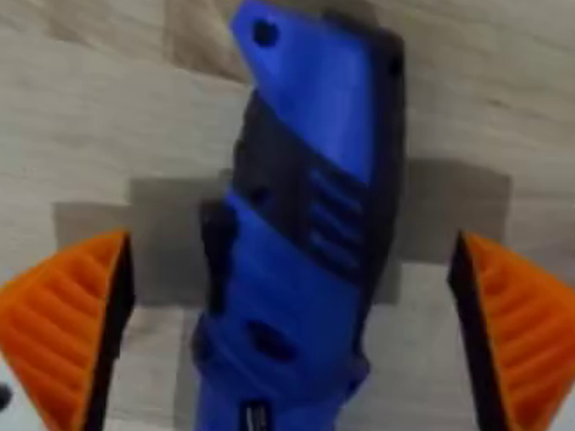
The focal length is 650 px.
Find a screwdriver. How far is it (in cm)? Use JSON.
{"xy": [302, 246], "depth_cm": 18.0}
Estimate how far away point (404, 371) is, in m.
0.245
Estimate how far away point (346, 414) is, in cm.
25.2
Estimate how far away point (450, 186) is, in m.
0.214
